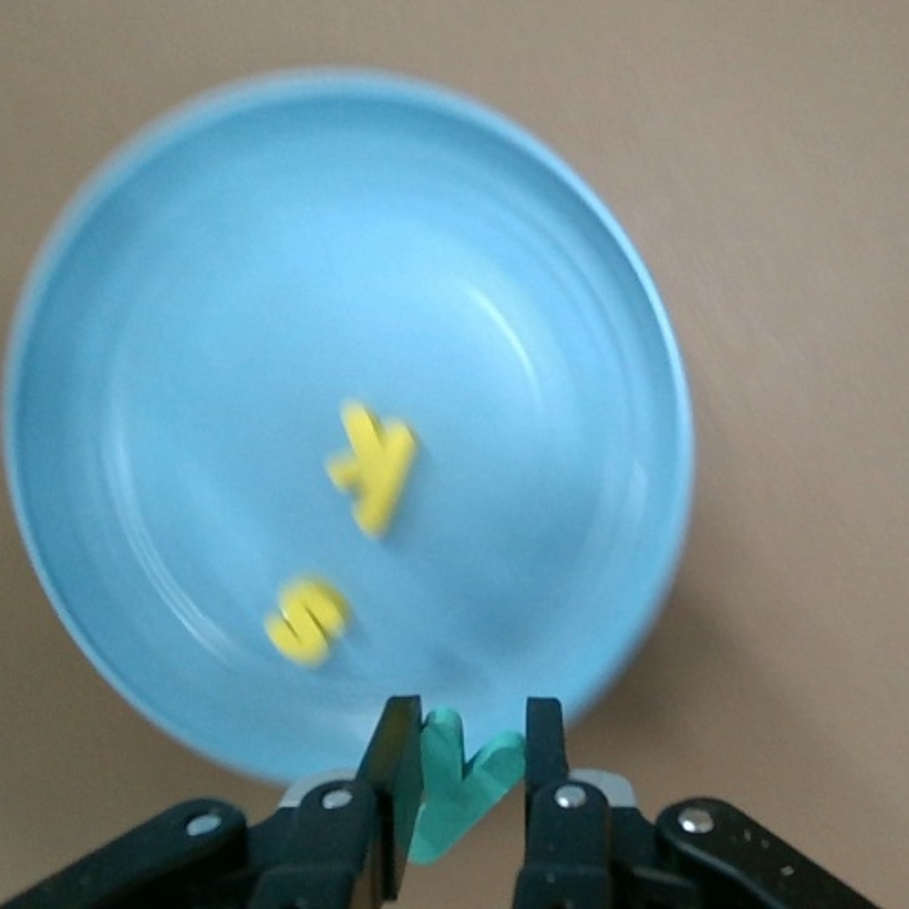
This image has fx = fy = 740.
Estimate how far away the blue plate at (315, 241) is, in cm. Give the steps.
Real size ≈ 19.4 cm
Edges: (10, 480), (676, 353)
Size in the image = √((676 - 10)² + (480 - 353)²) = 678 px
Depth = focal length × real size / size in the image = 740 × 19.4 / 678 = 21.2 cm
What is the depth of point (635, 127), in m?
0.210
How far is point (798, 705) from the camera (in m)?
0.220
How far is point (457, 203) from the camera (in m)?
0.209
